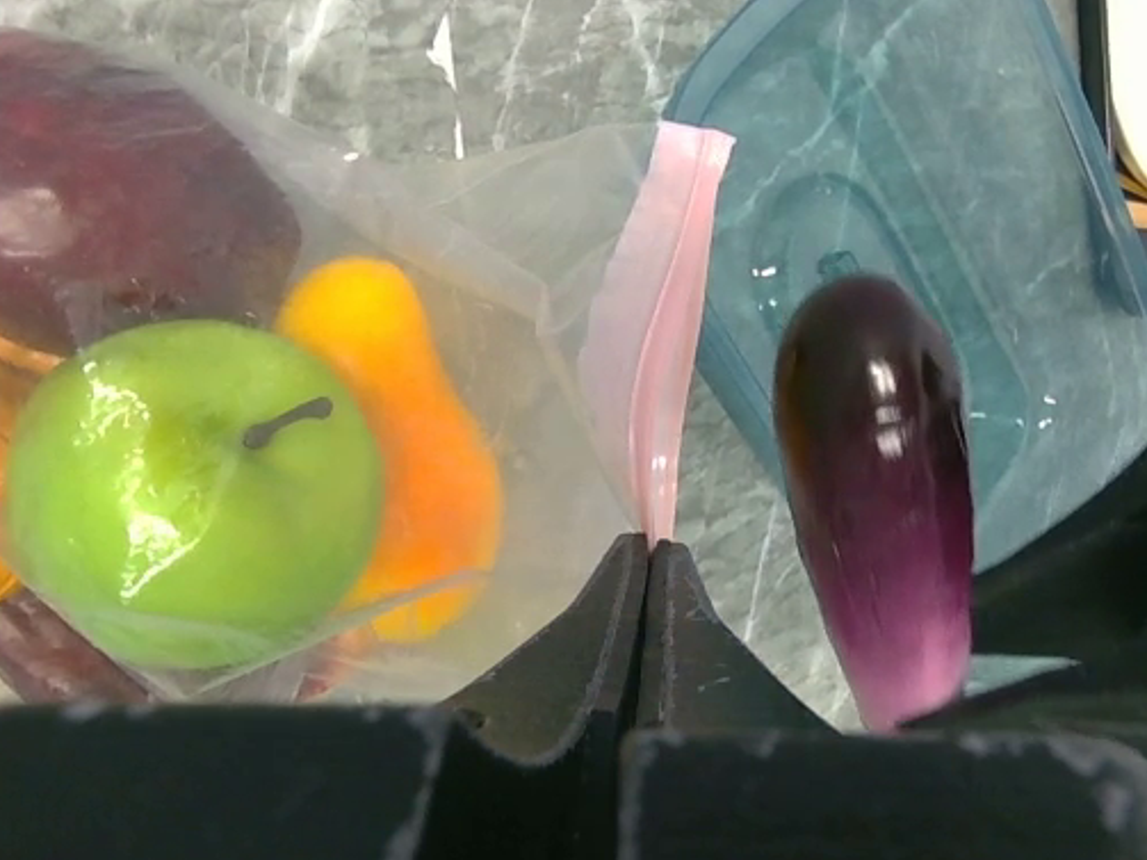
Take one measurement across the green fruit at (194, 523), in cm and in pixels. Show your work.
Real span: about 8.3 cm
Opposite edges: (194, 322), (194, 667)
Span in pixels = 667 - 322 = 345 px
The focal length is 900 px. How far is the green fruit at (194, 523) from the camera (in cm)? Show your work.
Depth = focal length * real span / span in pixels = 900 * 8.3 / 345 = 21.7 cm
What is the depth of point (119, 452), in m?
0.193
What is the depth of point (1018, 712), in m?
0.226
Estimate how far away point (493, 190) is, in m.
0.359
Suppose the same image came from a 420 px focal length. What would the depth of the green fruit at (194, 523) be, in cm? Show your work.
Depth = focal length * real span / span in pixels = 420 * 8.3 / 345 = 10.1 cm
